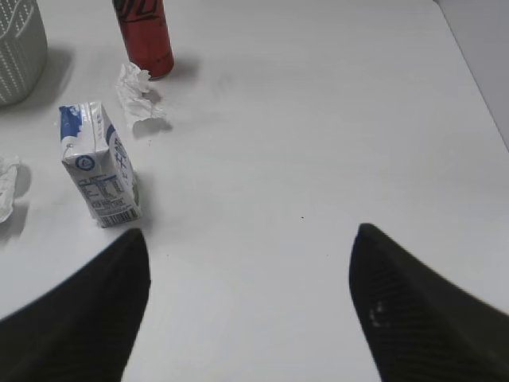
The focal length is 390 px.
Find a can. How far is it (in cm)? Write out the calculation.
Position in the image: (141, 19)
Edges: (124, 41), (168, 32)
Apparent span = sqrt((168 - 124)^2 + (41 - 32)^2) = 45 px
Physical span: about 5.3 cm
Depth = focal length * physical span / apparent span = 390 * 5.3 / 45 = 45.9 cm
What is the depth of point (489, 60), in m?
0.472
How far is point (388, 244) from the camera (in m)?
0.104
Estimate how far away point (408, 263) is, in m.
0.094
